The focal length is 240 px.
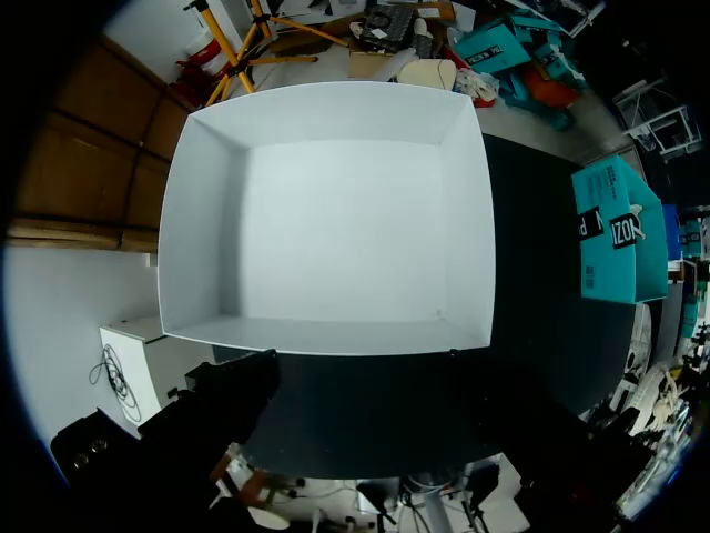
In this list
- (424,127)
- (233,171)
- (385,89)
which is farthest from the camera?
(233,171)

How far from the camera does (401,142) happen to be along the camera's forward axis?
1.116 ft

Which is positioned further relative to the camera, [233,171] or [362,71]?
[362,71]

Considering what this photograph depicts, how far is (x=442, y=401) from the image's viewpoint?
0.348 meters

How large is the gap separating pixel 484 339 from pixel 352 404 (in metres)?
0.248

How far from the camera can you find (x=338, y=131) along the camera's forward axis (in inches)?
12.28

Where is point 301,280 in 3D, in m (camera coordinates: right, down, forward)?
(-0.089, 0.012, 0.343)

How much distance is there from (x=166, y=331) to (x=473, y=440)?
0.561m

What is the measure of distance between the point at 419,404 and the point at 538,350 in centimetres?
26.1

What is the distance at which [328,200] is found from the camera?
1.119ft

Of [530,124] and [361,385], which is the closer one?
[361,385]

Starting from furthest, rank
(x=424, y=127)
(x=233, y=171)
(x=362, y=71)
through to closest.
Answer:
1. (x=362, y=71)
2. (x=233, y=171)
3. (x=424, y=127)

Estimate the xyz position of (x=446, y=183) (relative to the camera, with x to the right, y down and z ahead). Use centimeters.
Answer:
(13.0, -13.5, 32.3)

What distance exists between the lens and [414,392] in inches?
13.67

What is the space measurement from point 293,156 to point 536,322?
528 millimetres

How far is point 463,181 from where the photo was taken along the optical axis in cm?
26.1

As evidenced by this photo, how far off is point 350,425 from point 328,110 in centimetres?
49.1

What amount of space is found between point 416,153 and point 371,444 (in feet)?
1.696

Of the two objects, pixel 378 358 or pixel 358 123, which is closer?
pixel 358 123

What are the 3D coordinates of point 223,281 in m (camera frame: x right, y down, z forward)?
(-0.228, 0.015, 0.342)

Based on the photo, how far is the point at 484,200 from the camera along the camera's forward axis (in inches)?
8.41

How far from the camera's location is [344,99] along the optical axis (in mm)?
230

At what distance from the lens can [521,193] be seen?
1.133ft
